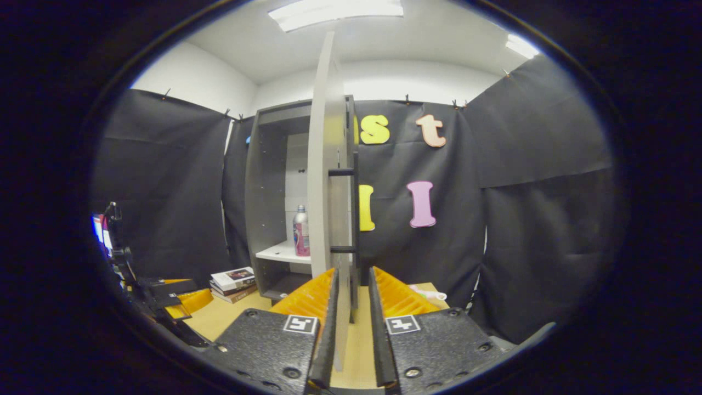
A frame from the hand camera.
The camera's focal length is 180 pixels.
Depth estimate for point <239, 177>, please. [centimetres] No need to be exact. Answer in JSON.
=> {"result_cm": 101}
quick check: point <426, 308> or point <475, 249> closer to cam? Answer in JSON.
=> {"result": "point <426, 308>"}
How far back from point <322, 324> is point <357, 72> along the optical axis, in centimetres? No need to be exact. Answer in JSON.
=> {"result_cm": 108}
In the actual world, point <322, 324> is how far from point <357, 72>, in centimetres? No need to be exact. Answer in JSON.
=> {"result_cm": 172}
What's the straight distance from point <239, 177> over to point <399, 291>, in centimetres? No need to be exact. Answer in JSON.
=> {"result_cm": 123}
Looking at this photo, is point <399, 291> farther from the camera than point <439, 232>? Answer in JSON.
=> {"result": false}
